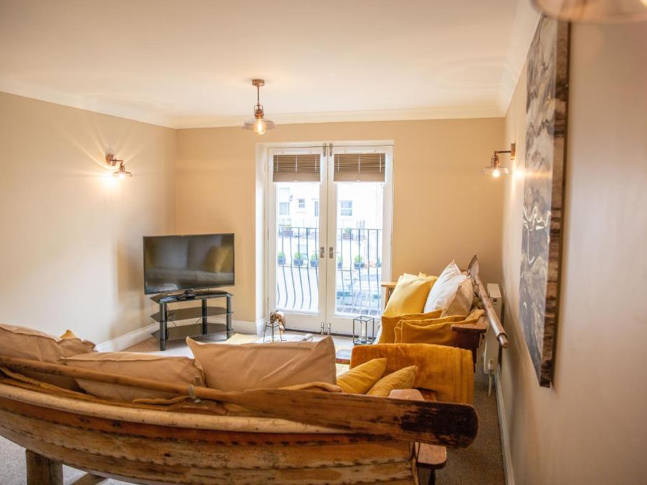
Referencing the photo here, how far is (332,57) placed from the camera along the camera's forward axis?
3049 mm

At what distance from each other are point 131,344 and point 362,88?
356 cm

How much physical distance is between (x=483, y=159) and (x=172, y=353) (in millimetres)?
3673

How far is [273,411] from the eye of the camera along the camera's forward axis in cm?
133

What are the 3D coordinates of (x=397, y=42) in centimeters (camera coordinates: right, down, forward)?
(43, -117, 275)

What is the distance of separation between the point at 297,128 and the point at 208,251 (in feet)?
5.55

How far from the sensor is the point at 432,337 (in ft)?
8.87

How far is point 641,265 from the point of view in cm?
80

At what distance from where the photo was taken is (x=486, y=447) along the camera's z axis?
305 centimetres

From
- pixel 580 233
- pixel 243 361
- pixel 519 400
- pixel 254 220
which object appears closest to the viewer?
pixel 580 233

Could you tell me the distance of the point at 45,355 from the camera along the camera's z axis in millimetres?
1763

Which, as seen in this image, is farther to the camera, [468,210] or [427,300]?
[468,210]

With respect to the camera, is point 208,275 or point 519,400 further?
point 208,275

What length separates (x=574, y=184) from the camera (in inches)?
51.2

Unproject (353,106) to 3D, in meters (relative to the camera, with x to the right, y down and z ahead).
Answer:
(0.29, -1.34, 4.61)

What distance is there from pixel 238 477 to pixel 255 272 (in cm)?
413

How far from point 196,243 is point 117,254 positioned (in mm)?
808

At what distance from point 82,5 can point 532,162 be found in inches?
87.7

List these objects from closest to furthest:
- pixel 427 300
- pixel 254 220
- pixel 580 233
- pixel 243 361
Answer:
pixel 580 233
pixel 243 361
pixel 427 300
pixel 254 220

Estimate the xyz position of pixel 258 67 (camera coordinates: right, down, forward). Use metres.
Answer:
(-0.46, -1.23, 3.28)

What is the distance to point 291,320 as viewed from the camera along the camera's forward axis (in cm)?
563

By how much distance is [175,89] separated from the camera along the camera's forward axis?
394cm
